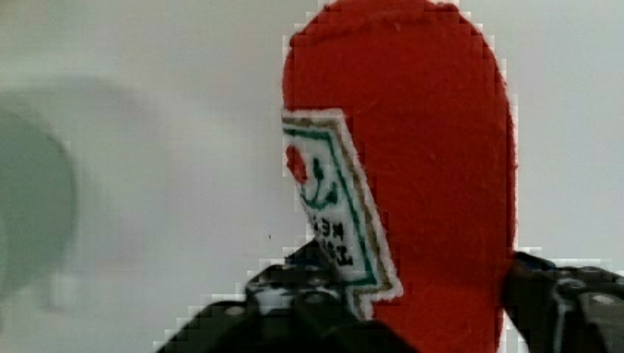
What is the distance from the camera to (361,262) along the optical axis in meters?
0.125

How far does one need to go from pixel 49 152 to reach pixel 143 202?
5.8 cm

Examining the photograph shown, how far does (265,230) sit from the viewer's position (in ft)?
0.847

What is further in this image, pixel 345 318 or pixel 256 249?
pixel 256 249

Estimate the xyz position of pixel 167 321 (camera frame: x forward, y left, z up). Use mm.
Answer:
(248, 83, -81)

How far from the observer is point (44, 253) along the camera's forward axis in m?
0.248

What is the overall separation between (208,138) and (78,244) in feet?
0.298

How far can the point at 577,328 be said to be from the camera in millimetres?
108

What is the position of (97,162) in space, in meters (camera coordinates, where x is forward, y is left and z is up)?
(0.251, 0.122, 0.005)

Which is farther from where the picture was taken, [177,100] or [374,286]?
[177,100]

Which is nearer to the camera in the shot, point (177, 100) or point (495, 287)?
point (495, 287)

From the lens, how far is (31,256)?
0.248m

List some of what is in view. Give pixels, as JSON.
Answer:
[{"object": "label band", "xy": [334, 214]}]

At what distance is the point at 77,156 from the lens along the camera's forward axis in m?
0.251

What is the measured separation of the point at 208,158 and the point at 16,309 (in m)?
0.131

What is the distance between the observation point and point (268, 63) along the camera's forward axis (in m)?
0.257

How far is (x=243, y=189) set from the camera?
0.258 metres
